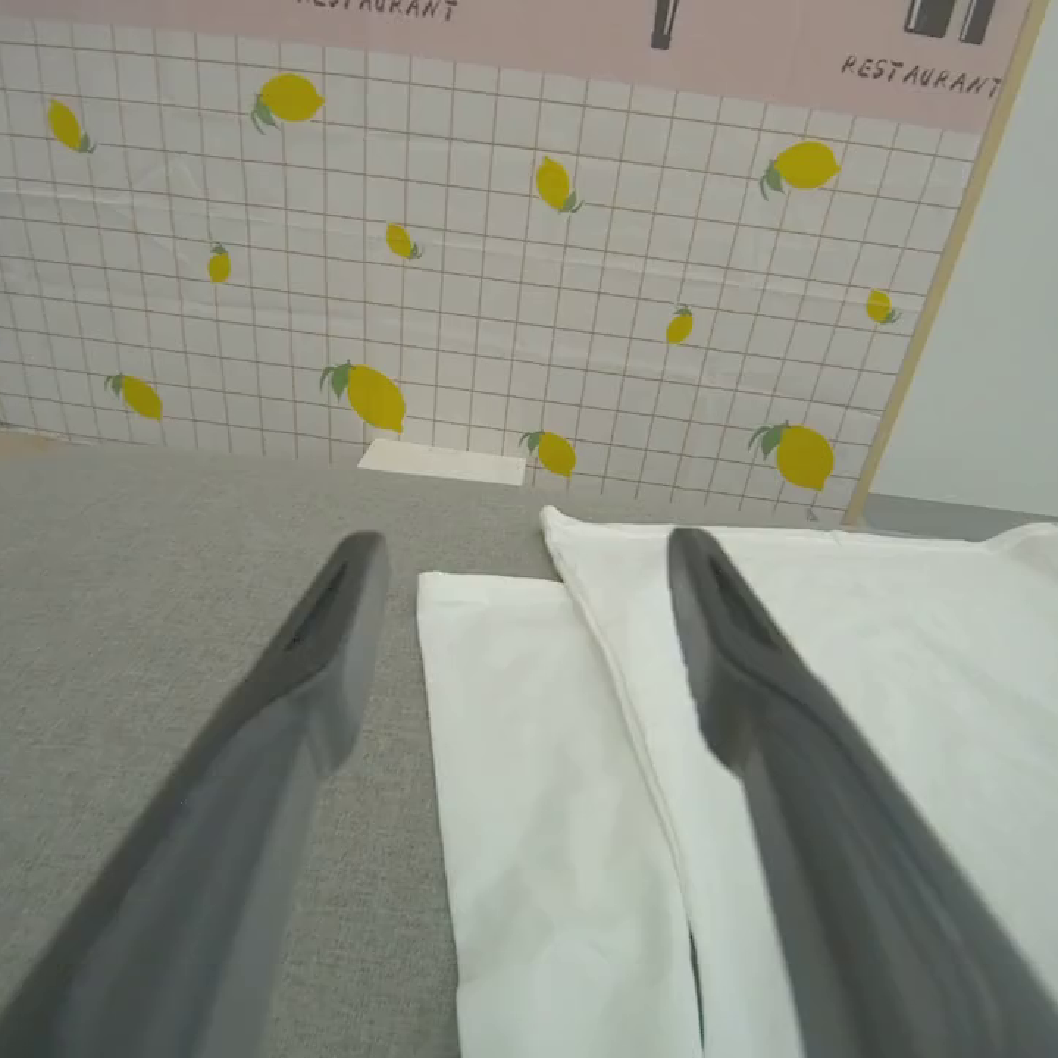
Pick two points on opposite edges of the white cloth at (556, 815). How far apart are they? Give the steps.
Real size ~ 8.0 cm
Opposite edges: (442, 827), (652, 806)
Size in pixels = sqrt((652 - 442)**2 + (827 - 806)**2) = 211 px
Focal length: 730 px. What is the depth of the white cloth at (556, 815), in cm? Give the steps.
Depth = focal length * real size / size in pixels = 730 * 8.0 / 211 = 27.7 cm
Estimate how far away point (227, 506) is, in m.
0.448
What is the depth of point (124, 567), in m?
0.383
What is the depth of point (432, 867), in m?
0.248
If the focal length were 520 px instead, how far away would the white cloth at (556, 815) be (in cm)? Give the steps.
Depth = focal length * real size / size in pixels = 520 * 8.0 / 211 = 19.7 cm
